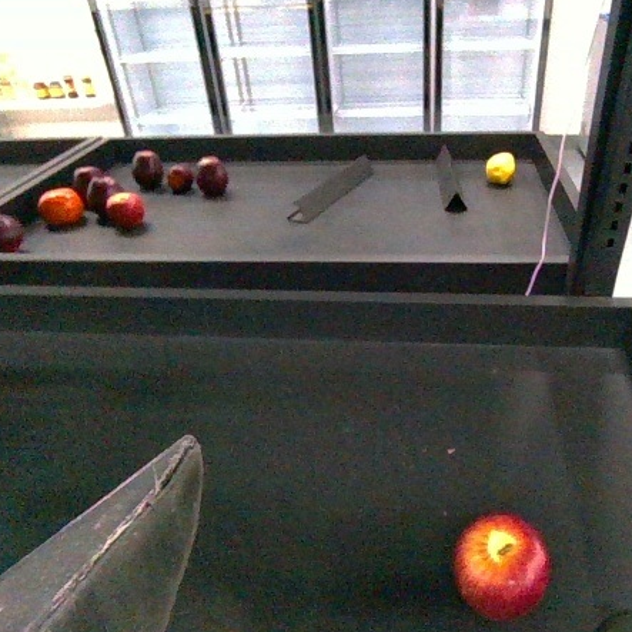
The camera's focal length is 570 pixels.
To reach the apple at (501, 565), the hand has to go right.
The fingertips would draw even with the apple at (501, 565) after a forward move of 227 mm.
